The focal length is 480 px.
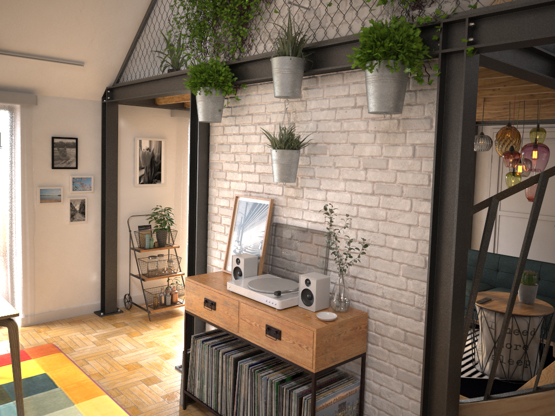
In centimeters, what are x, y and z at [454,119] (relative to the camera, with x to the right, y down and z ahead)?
(85, -33, 231)

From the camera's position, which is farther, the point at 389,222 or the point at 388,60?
the point at 389,222

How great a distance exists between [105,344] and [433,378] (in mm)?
3244

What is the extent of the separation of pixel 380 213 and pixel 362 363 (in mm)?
871

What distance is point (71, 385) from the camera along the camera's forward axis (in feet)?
12.1

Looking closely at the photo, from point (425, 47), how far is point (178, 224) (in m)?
4.28

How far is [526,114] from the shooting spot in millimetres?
5376

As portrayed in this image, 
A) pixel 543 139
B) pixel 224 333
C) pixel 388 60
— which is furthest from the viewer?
pixel 543 139

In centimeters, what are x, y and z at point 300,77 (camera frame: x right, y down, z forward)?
(14, -67, 291)

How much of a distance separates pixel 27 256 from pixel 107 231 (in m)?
0.81

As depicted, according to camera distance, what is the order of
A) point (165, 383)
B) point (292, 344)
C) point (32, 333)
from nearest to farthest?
1. point (292, 344)
2. point (165, 383)
3. point (32, 333)

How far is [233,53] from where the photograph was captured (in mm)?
3553

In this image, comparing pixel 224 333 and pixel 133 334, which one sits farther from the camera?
pixel 133 334

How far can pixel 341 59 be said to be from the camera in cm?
281

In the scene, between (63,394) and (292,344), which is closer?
(292,344)

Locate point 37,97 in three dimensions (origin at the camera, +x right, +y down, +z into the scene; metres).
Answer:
(-2.40, -0.90, 4.79)

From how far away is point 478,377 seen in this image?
4.09 metres

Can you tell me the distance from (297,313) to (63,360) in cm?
256

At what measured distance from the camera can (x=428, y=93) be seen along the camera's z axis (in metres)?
2.44

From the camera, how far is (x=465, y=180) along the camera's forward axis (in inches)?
89.8

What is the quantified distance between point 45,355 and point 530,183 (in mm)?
4070

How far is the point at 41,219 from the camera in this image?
4977mm

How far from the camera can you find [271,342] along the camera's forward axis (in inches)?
106
